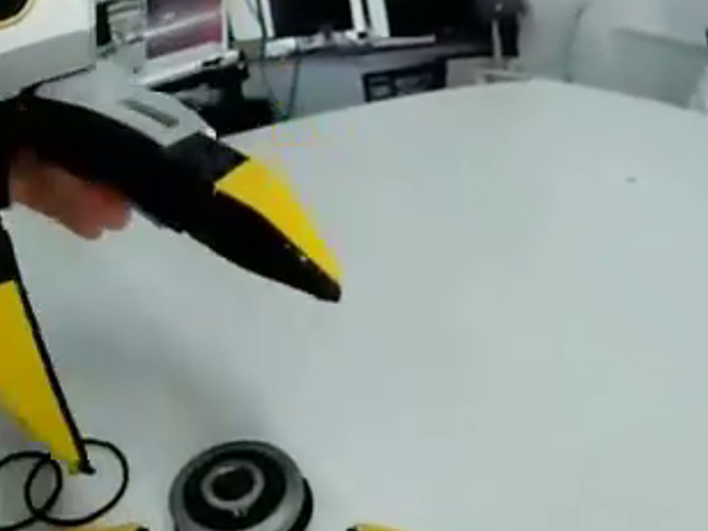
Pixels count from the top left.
[INFO] pixel of the wheel: [240, 499]
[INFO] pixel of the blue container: no blue container in this image
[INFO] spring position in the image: not in frame
[INFO] the surface at [93, 488] / the surface at [281, 405] distance: 0.08 m
[INFO] depth at the surface at [272, 408]: 0.19 m
